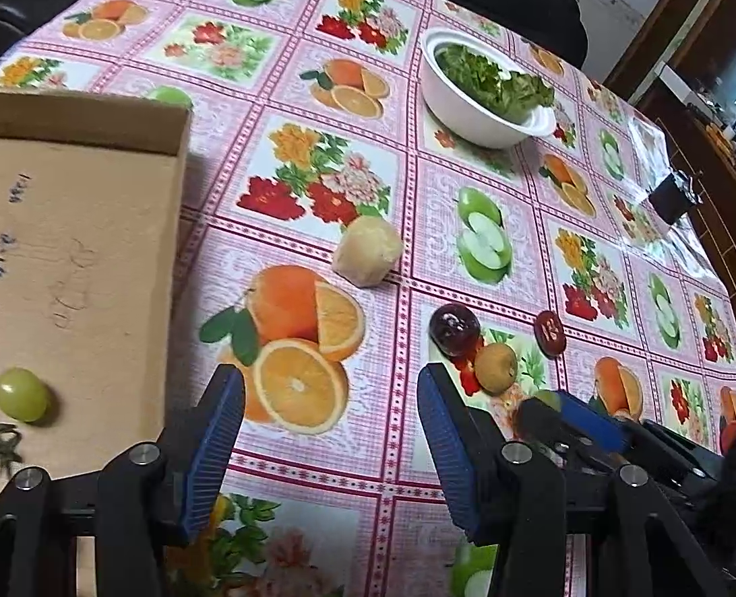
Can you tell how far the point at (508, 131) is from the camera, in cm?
30.8

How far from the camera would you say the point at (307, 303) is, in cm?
21.6

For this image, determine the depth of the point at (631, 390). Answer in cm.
27.9

